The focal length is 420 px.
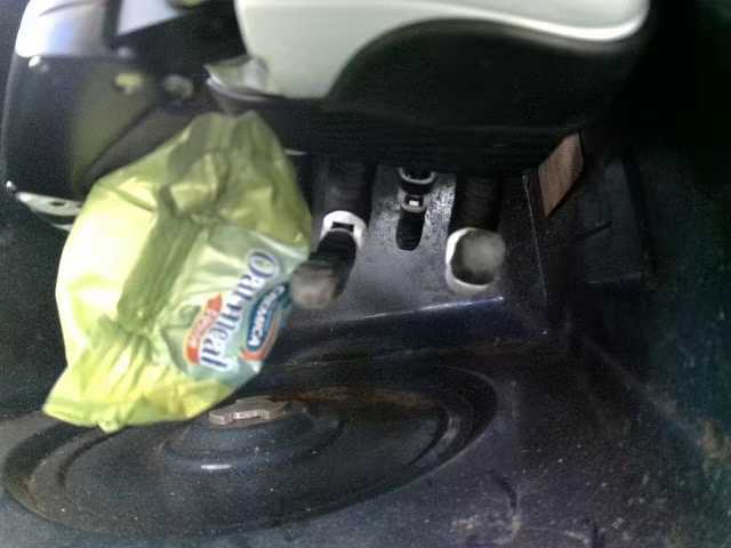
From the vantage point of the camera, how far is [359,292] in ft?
1.132

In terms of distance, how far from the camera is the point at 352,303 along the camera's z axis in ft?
1.138

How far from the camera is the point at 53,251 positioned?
0.237 m

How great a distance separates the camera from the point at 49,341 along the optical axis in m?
0.228

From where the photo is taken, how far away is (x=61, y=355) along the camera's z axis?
236mm

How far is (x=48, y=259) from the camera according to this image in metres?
0.232

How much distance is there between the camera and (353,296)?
1.137 feet

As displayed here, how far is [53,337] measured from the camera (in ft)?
0.760
